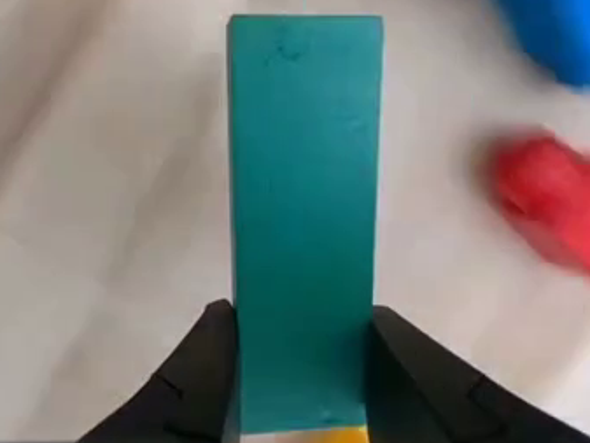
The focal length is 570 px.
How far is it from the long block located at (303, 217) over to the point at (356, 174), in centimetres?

1.0

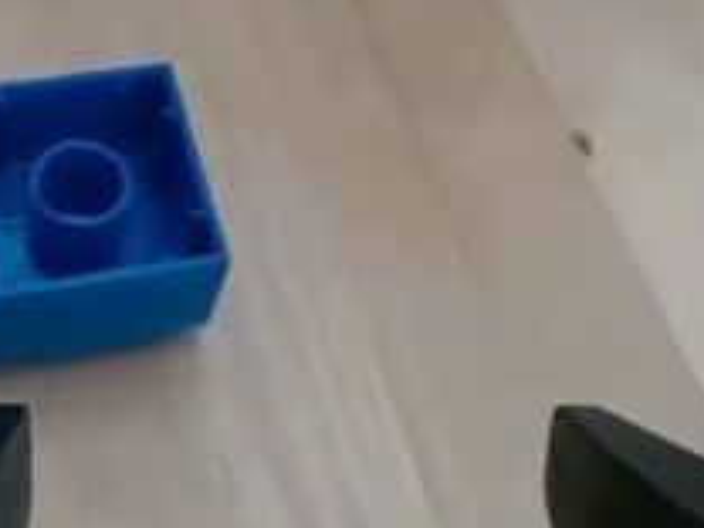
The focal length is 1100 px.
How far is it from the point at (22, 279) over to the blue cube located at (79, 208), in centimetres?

1.3

